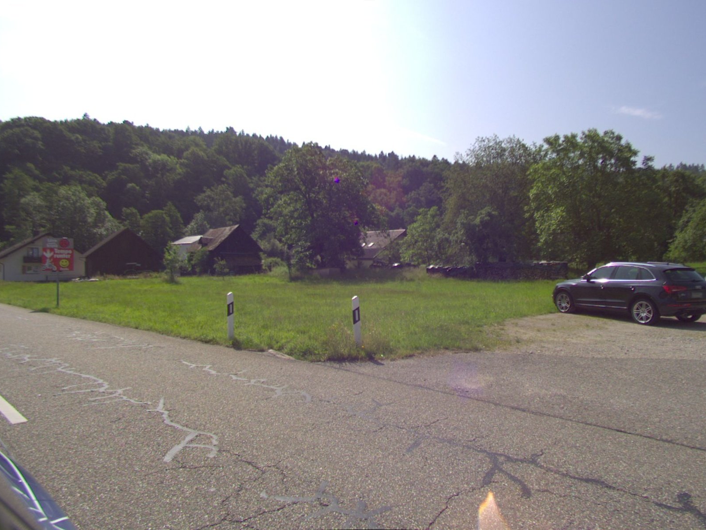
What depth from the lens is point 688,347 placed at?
25.9ft

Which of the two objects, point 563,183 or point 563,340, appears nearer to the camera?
point 563,340

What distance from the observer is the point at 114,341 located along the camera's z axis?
9.94 metres

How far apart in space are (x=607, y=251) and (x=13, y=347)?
3671cm

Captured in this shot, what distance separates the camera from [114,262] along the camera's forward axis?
64181mm

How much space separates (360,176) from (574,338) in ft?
164

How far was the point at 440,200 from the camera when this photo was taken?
169 ft

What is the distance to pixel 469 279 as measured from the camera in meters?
39.5

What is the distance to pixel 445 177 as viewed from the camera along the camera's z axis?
164 feet

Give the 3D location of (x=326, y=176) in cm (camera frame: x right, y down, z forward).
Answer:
(-294, -973, 4988)

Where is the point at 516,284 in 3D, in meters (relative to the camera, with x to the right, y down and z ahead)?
(13.34, 1.51, 35.26)

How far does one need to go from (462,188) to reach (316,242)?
57.7 feet

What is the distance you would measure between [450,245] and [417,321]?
31.2 metres

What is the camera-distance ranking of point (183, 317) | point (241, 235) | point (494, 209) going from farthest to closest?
point (241, 235), point (494, 209), point (183, 317)

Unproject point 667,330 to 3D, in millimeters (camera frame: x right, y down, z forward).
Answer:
(7740, 1556, 10505)

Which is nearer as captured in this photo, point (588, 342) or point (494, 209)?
point (588, 342)

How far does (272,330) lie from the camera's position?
1223 centimetres

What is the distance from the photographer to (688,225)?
46272 millimetres

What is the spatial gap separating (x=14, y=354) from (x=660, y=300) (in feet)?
46.4

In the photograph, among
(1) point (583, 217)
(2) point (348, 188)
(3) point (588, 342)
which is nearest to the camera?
(3) point (588, 342)

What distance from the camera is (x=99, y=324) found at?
13.6 metres

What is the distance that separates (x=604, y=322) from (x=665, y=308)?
5.09 feet

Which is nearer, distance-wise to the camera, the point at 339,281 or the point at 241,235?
the point at 339,281
